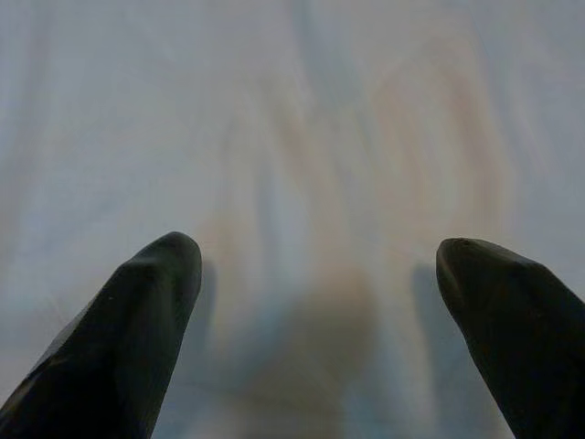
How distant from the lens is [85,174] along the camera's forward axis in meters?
0.147

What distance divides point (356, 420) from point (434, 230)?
2.93 inches

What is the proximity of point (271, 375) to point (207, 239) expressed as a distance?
0.053m

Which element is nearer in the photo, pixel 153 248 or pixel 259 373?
pixel 153 248

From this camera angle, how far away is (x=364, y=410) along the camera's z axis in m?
0.116

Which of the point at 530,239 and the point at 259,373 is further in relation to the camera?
the point at 530,239

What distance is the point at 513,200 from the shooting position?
153mm

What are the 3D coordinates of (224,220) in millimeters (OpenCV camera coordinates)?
(-26, 1, 142)

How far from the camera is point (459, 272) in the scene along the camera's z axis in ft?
0.298

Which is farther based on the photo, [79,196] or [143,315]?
[79,196]

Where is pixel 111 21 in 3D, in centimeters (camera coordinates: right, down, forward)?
(-9.1, -10.0, 18.7)

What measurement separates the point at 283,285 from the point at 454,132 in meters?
0.106

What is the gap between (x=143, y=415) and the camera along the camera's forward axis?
67mm

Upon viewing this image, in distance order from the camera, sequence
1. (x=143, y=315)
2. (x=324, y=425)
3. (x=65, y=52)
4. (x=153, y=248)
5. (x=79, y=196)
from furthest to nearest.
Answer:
1. (x=65, y=52)
2. (x=79, y=196)
3. (x=324, y=425)
4. (x=153, y=248)
5. (x=143, y=315)

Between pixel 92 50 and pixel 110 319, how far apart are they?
0.542ft

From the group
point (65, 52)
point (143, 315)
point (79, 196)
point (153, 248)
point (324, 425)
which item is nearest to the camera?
point (143, 315)

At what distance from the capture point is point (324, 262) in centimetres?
13.6

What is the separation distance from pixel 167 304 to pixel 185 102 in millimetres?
116

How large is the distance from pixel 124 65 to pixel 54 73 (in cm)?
3.1

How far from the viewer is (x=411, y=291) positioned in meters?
0.133

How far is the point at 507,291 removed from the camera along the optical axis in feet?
0.238

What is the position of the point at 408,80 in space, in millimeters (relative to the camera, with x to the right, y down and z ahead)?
(57, -67, 181)

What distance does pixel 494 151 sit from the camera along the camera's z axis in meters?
0.164
